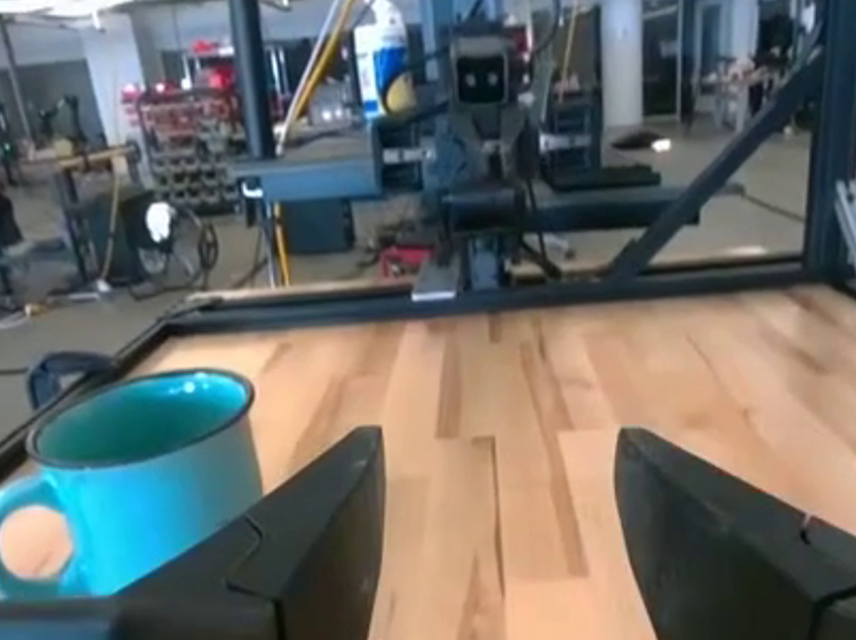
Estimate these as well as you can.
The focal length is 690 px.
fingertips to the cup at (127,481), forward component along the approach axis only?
About 7.3 inches
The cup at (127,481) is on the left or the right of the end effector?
Left
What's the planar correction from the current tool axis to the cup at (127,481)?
6.2 inches left, 4.7 inches down
